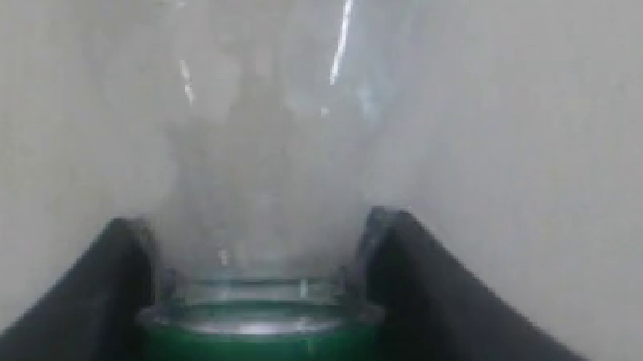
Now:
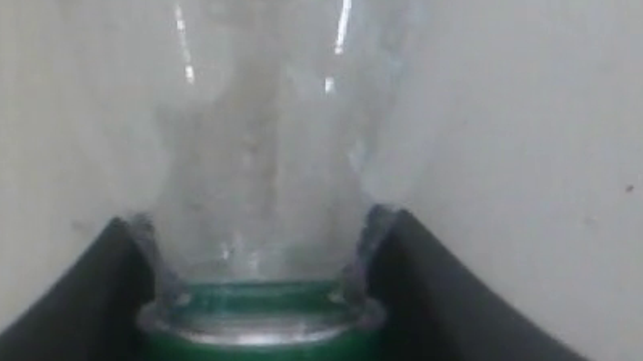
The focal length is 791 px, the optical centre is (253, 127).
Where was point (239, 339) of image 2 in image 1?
moved
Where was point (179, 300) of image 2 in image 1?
moved
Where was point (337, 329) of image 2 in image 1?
moved
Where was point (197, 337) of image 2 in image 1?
moved
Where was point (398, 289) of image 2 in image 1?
on the gripper
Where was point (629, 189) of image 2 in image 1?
out of view
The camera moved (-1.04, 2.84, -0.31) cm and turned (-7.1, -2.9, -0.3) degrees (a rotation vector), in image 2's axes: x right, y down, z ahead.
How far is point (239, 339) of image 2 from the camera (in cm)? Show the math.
Match in image 1: it moved, so can't triangulate
Depth by eye ≈ 10.1 cm
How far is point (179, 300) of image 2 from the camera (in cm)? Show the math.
Match in image 1: it moved, so can't triangulate
Depth by eye ≈ 10.9 cm
